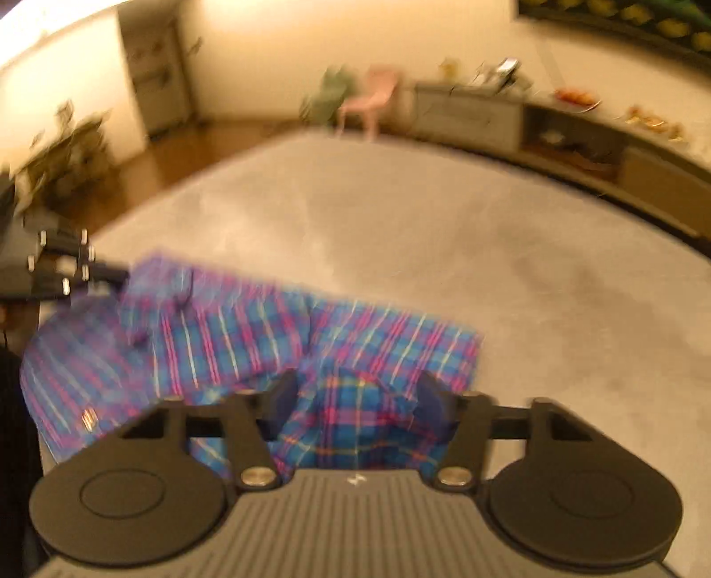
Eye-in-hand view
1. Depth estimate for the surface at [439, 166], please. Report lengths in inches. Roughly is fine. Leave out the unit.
19
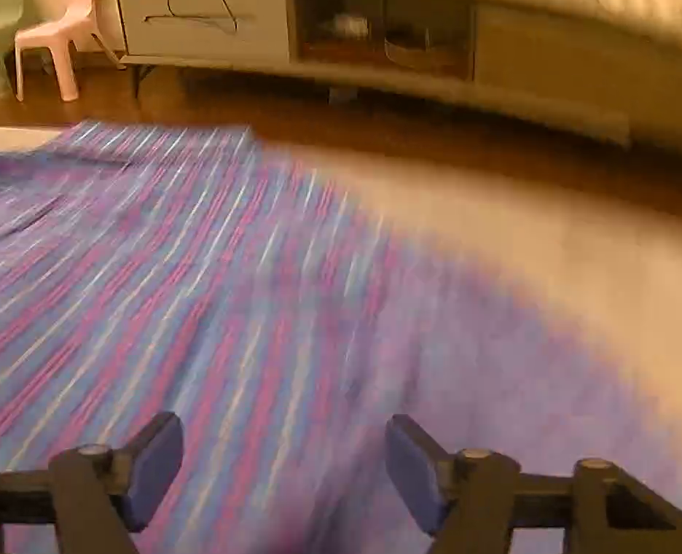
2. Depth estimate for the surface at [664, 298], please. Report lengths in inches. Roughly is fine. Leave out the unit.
12
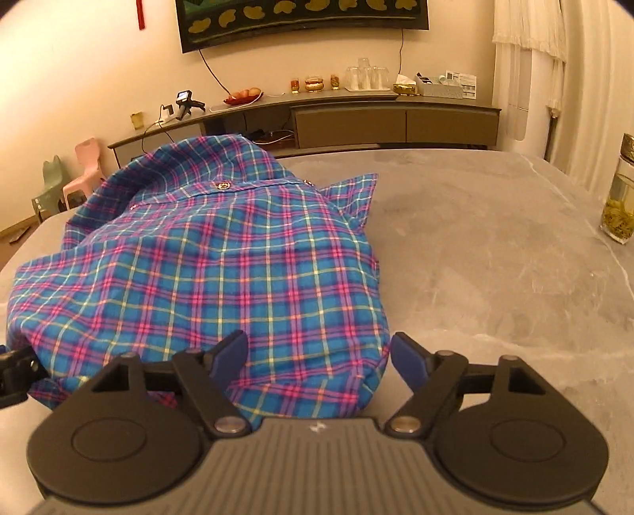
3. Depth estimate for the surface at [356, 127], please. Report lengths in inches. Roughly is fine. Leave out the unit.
57
